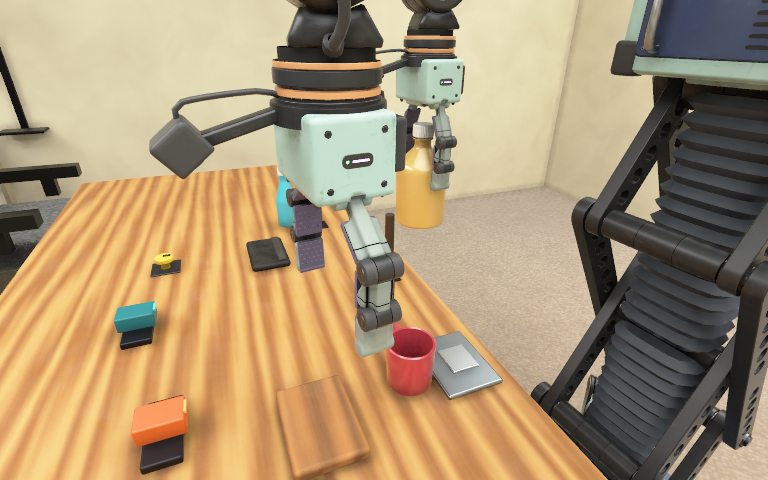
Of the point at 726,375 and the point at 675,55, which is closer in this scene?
the point at 675,55

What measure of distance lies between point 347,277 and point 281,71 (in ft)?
2.13

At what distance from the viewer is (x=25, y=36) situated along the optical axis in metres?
2.01

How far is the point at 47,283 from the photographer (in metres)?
0.81

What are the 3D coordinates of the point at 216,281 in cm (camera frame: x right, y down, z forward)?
(-33.4, 8.3, 82.9)

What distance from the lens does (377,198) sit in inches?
122.81

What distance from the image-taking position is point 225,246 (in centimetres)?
96.5

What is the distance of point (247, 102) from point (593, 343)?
7.696 feet

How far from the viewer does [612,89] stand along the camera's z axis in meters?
2.93

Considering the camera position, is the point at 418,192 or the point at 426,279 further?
the point at 426,279

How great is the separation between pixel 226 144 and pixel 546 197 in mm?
2486

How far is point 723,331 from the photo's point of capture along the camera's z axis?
2.085 ft

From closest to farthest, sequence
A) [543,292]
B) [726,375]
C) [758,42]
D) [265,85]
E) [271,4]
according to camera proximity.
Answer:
1. [758,42]
2. [726,375]
3. [543,292]
4. [271,4]
5. [265,85]

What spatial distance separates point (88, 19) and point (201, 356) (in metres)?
2.26

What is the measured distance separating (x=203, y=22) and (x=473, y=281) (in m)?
2.03

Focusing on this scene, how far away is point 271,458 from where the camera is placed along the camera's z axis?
0.49 metres

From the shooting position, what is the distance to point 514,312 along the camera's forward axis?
2008 millimetres

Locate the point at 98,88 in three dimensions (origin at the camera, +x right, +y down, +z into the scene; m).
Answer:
(-1.511, -0.802, 2.203)

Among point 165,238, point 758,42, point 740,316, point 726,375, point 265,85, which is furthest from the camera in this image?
point 265,85

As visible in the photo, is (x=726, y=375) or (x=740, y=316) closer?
(x=740, y=316)

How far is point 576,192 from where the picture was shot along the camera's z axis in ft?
11.08

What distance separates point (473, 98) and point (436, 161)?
2.78m

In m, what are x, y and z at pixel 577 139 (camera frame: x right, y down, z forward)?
(1.526, -0.793, 3.283)
